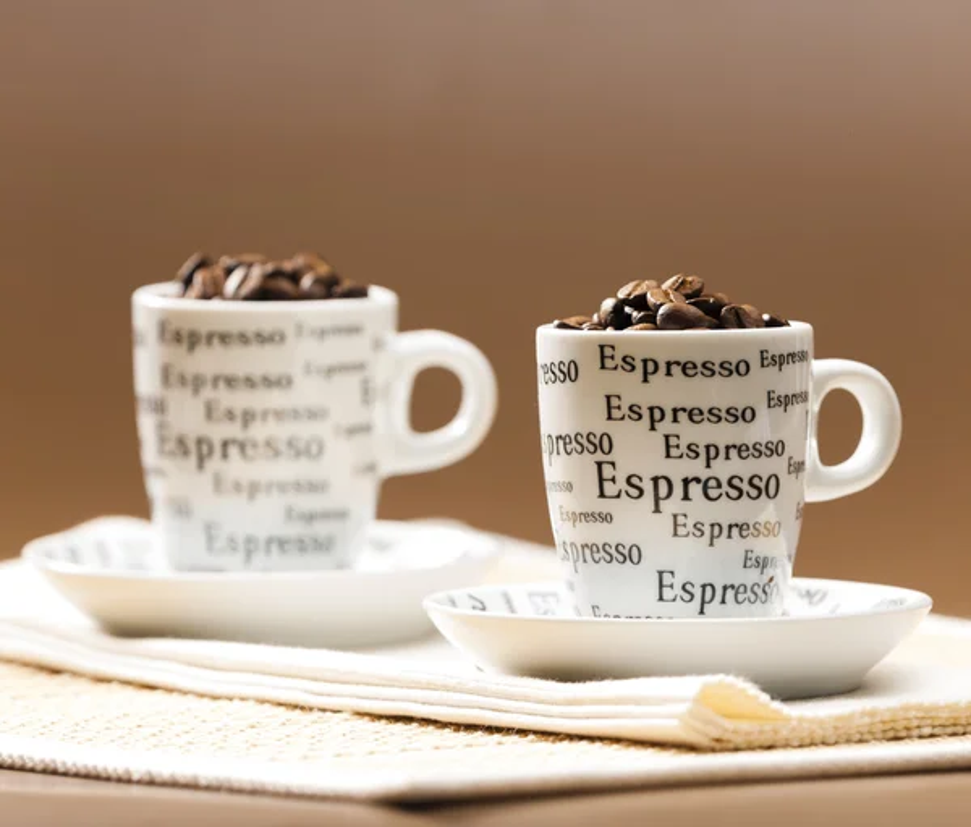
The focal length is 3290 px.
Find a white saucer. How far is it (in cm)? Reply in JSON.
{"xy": [686, 646], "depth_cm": 71.8}
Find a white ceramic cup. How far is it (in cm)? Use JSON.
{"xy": [285, 421], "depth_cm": 85.5}
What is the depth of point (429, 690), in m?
0.74
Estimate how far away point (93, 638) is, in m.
0.82
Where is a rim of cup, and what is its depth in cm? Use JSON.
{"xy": [678, 332], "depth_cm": 73.0}
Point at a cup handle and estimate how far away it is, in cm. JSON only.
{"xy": [468, 410], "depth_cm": 89.9}
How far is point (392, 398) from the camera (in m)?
0.89
